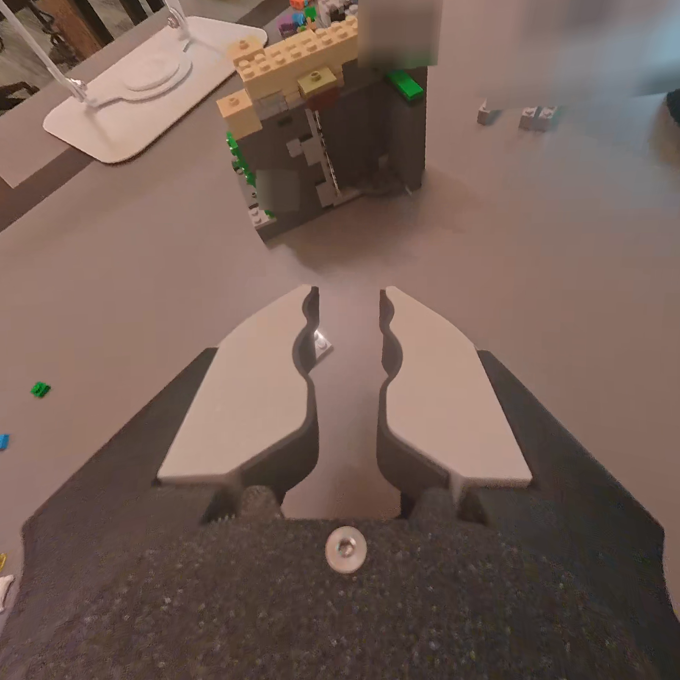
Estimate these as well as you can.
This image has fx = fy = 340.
How far is point (505, 473) from the grey table @ (122, 303)?
=> About 10.3 in.
how far away is point (568, 453) from the camera in this shot
=> Around 2.7 in.
quick q: the grey table @ (122, 303) farther from cam than point (582, 401)? (yes/no)
=> Yes
Can you tell me whether point (580, 360) or point (71, 508) is closer to the camera?
=> Point (71, 508), by the look of it.
How distant is point (213, 572) from point (71, 508)?
=> About 1.2 in apart.
